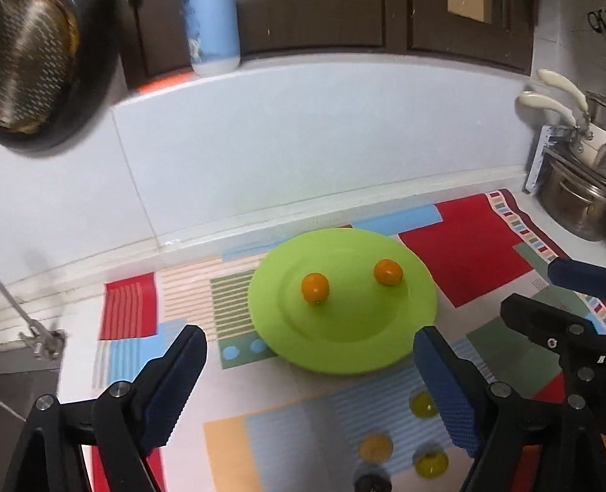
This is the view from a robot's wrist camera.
Input: Tell me the distance from the viewpoint to the spot at 537,380.
Output: About 227 mm
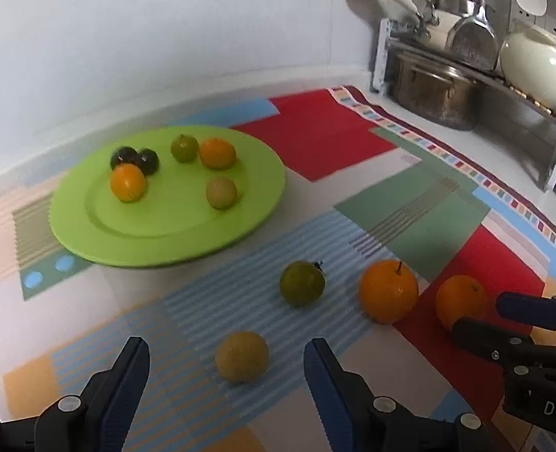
Input: Tell me the distance from the viewpoint to the spot at 394,373.
Output: About 164 mm
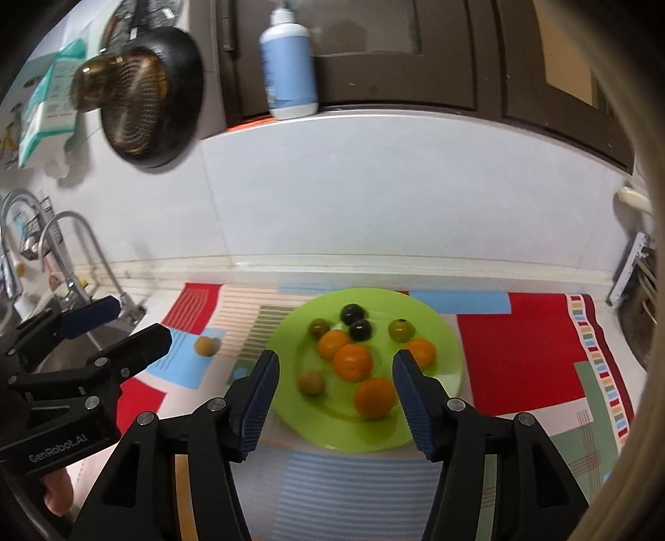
Input: Tell me the distance from the viewpoint to the spot at 301,68.
Output: About 213 mm
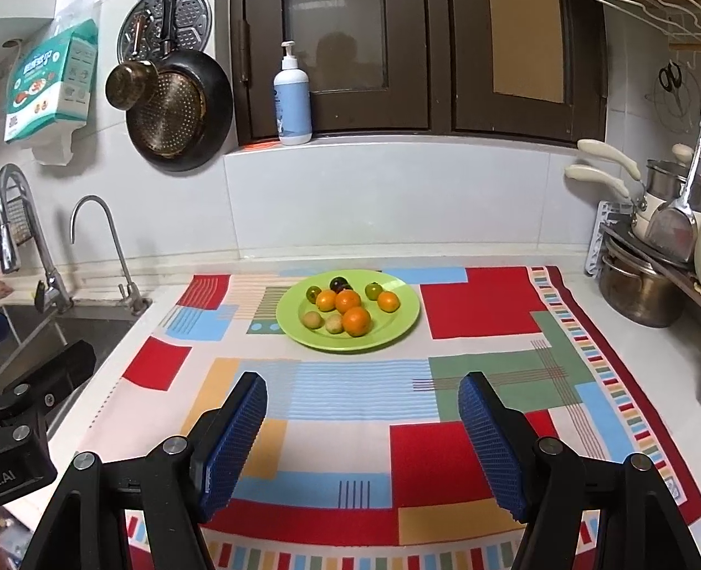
Input: Tell me the distance from the viewpoint to the spot at 389,522.
Output: About 245 mm
